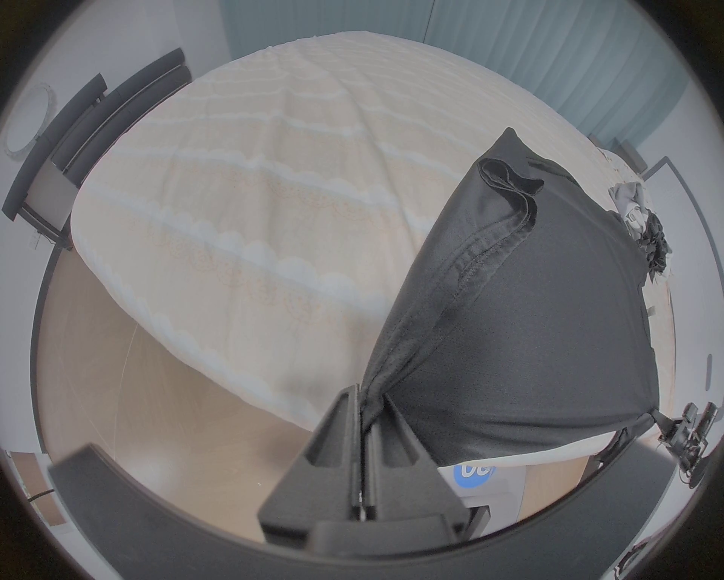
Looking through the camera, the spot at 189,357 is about 10.1 centimeters away.
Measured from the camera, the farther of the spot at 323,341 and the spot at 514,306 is the spot at 514,306.
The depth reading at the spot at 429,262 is 12.1 centimeters.
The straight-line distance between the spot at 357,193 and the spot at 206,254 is 11.8 centimeters.
